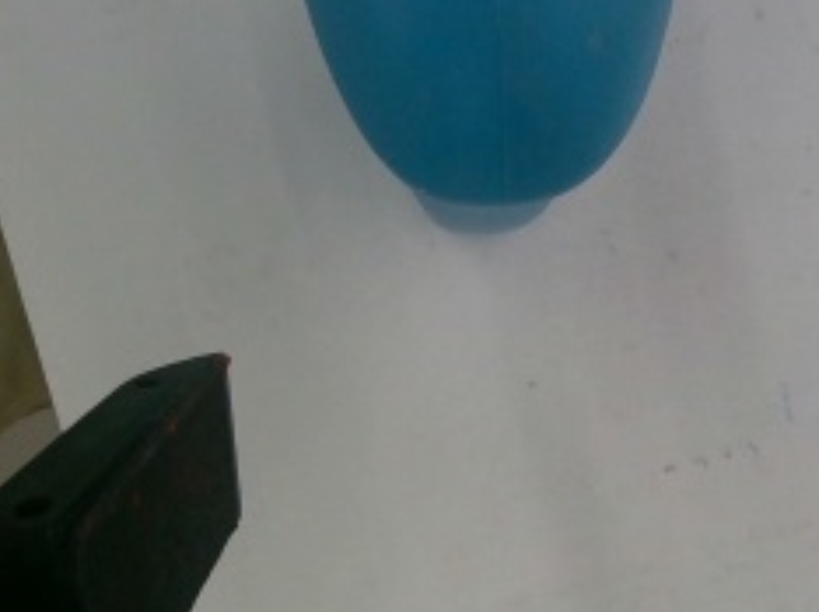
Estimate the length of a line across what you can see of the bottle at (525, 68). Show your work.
Real size ~ 4.4 cm
Endpoints: (330, 68), (652, 68)
Size in the image = 652 - 330 = 322 px
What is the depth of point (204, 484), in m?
0.087
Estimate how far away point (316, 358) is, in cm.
26.3
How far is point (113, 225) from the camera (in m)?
0.258
